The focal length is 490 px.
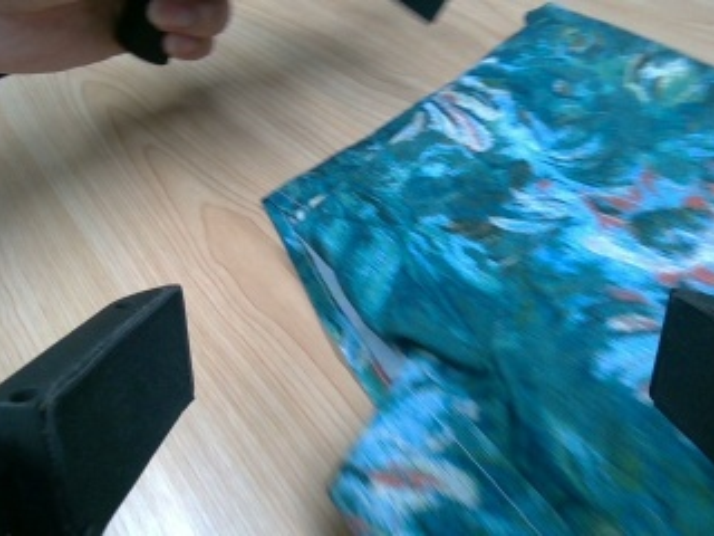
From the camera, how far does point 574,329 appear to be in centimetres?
15.1

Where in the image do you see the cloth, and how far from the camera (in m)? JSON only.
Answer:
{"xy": [574, 278], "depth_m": 0.163}

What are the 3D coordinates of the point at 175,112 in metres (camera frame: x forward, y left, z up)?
(0.261, 0.096, 0.083)

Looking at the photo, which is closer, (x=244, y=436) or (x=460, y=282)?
(x=244, y=436)

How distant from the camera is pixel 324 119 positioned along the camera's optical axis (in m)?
0.245

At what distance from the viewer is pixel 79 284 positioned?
192 millimetres

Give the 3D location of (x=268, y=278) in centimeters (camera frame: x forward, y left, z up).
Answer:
(18.5, 3.3, -0.4)

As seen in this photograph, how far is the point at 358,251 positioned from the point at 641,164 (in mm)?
128

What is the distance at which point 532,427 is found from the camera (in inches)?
4.84

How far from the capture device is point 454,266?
17.4cm

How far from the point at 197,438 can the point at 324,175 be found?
11.7 centimetres

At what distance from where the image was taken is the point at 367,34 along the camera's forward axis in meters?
0.294

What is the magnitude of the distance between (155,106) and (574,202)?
22.0 centimetres

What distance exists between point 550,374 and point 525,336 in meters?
0.015

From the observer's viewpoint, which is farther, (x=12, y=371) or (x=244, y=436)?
(x=12, y=371)

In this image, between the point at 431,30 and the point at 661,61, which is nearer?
the point at 661,61

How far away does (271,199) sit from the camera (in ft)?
0.677

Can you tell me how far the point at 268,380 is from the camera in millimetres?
159
